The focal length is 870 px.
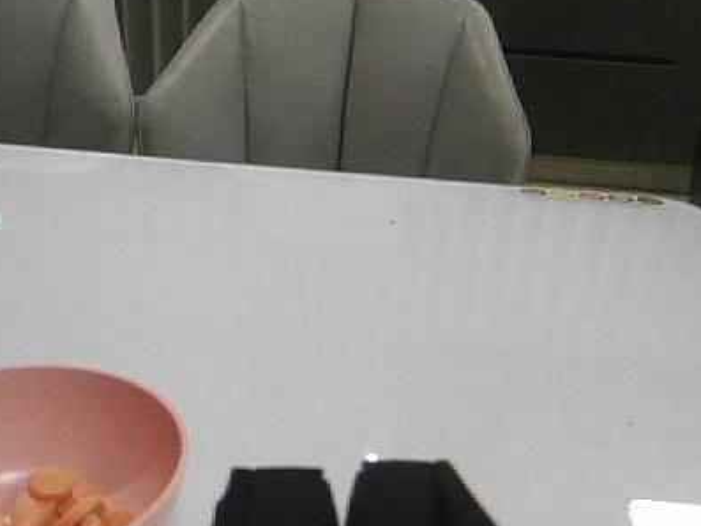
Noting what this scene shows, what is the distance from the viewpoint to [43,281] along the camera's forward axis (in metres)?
0.607

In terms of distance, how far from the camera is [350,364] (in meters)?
0.531

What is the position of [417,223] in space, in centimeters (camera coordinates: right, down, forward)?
(5.9, -3.5, 76.5)

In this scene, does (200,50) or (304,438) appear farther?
(200,50)

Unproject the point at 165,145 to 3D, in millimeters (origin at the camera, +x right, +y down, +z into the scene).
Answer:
(-227, -144, 1064)

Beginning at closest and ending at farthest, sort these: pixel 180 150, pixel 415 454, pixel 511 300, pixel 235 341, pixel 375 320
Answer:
pixel 415 454
pixel 235 341
pixel 375 320
pixel 511 300
pixel 180 150

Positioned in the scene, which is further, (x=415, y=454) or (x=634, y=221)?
(x=634, y=221)

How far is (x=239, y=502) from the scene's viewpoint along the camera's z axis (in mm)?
104

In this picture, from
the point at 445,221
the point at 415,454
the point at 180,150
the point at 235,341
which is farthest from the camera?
the point at 180,150

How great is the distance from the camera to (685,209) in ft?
2.774

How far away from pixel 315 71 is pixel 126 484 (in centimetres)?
83.9

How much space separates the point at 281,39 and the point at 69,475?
846 millimetres

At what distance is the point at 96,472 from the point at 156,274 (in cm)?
25.9

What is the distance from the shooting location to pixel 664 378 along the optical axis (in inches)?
21.62

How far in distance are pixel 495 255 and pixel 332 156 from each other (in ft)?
1.616

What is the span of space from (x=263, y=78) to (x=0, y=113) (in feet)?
1.165

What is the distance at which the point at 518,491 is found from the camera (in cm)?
43.2

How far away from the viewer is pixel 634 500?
43.4 cm

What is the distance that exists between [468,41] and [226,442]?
763 millimetres

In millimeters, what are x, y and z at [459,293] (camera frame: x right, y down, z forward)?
(80, 23, 640)

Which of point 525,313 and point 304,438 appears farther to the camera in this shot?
point 525,313

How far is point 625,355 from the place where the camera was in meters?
0.572

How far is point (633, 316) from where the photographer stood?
2.051 feet
